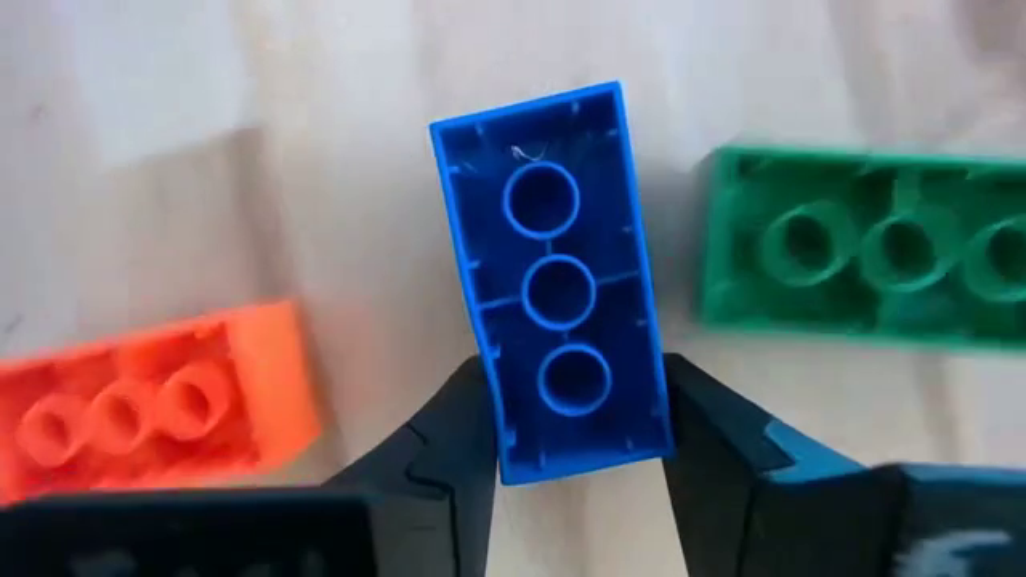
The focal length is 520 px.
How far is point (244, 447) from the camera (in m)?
0.099
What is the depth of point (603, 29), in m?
0.106
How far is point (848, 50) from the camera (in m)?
0.101
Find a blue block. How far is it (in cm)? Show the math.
Position in the image: (536, 167)
Endpoints: (524, 103), (599, 468)
Span in the image = sqrt((599 - 524)^2 + (468 - 103)^2) = 373 px
Physical span ≈ 5.9 cm
Depth = focal length * physical span / span in the image = 520 * 5.9 / 373 = 8.2 cm
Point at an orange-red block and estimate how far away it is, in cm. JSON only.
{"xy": [165, 407], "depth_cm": 9.8}
